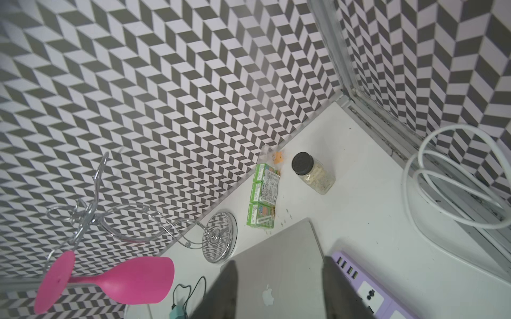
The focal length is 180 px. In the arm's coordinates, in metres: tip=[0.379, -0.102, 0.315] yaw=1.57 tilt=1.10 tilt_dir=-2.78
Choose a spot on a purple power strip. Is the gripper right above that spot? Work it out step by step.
Purple power strip: at (380, 301)
Spot straight below the gripper: (368, 274)
Error right in the image ≈ 0.010 m
Error up in the image ≈ -0.035 m
Image right, in the arm's axes = (cos(yaw), sin(yaw)) = (cos(1.57), sin(1.57)) = (0.001, 1.000)
Image up, in the arm's axes = (-sin(yaw), cos(yaw)) = (-1.000, 0.001)
Move = error right × image right + error up × image up = 0.010 × (0.001, 1.000) + (-0.035) × (-1.000, 0.001) = (0.035, 0.010) m
Target = tip + move = (0.379, -0.102) + (0.035, 0.010) = (0.414, -0.092) m
Length of the move = √(0.035² + 0.010²) = 0.036 m
Lined up (within 0.02 m)? 0.036 ≥ 0.02, so no
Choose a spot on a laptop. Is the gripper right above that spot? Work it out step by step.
Laptop: at (279, 267)
Spot straight below the gripper: (368, 274)
Error right in the image ≈ -0.177 m
Error up in the image ≈ 0.012 m
Image right, in the arm's axes = (cos(yaw), sin(yaw)) = (cos(1.57), sin(1.57)) = (0.001, 1.000)
Image up, in the arm's axes = (-sin(yaw), cos(yaw)) = (-1.000, 0.001)
Move = error right × image right + error up × image up = -0.177 × (0.001, 1.000) + 0.012 × (-1.000, 0.001) = (-0.012, -0.177) m
Target = tip + move = (0.379, -0.102) + (-0.012, -0.177) = (0.367, -0.279) m
Length of the move = √((-0.012)² + (-0.177)²) = 0.177 m
Lined up (within 0.02 m)? 0.177 ≥ 0.02, so no
